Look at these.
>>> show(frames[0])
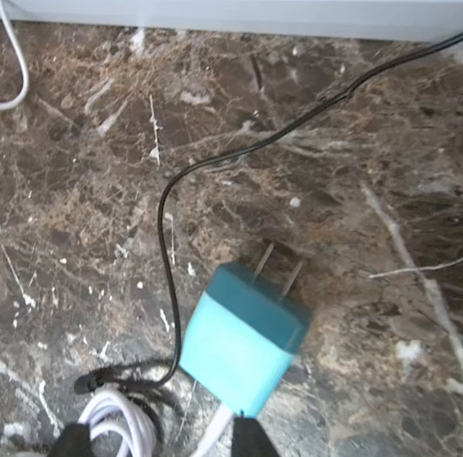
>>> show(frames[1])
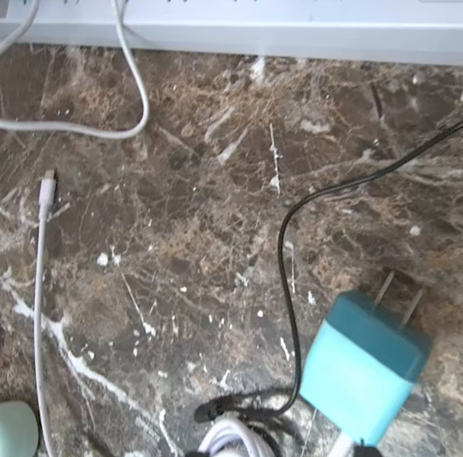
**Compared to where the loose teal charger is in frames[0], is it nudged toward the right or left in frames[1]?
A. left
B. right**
B. right

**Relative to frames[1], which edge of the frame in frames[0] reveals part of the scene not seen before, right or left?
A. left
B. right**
B. right

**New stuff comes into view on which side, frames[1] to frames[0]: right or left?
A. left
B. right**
B. right

